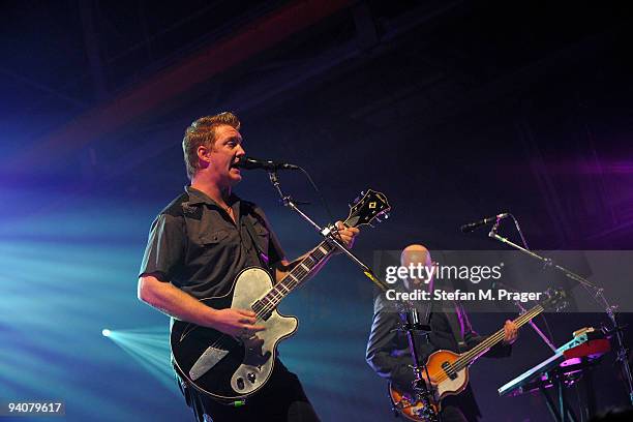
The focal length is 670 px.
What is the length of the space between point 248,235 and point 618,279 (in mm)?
5764

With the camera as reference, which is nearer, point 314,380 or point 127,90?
point 127,90

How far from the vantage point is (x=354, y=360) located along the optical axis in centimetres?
823

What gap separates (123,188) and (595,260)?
5540 mm

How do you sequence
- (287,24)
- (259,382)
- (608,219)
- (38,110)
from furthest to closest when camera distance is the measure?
(608,219) → (38,110) → (287,24) → (259,382)

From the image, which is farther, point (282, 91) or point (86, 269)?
point (86, 269)

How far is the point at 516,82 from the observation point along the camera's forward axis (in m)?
7.01

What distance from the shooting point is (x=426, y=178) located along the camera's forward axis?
8.73m

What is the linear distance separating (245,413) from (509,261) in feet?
18.4

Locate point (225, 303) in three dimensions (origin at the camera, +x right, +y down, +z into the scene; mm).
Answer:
(-414, 424, 3088)

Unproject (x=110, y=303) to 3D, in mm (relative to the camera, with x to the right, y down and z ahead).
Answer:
(-2412, 1082, 7887)

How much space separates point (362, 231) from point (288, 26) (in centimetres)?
350

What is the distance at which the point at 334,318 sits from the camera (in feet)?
27.3

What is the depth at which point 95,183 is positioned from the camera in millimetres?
7199

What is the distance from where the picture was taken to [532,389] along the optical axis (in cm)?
540

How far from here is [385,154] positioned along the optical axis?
26.4 ft

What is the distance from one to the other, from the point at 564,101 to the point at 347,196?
276cm

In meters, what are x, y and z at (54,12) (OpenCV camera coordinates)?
(-2.40, -1.81, 6.17)

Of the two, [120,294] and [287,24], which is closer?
[287,24]

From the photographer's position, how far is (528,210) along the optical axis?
8711mm

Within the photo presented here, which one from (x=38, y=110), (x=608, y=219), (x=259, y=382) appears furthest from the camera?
(x=608, y=219)

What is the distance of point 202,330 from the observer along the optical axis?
304 centimetres

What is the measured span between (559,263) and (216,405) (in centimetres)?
606
